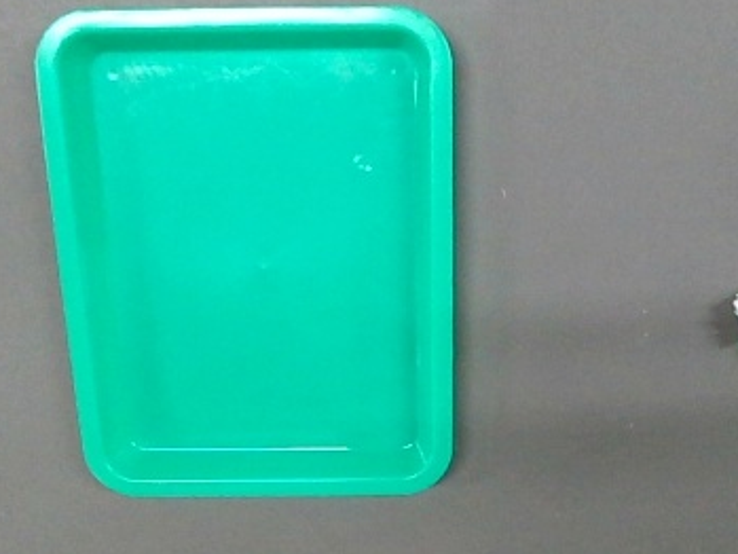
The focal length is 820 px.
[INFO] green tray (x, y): (259, 254)
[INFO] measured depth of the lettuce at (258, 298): No lettuce in view
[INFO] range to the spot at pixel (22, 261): 23.4 inches
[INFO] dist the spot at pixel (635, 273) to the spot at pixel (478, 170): 5.2 inches
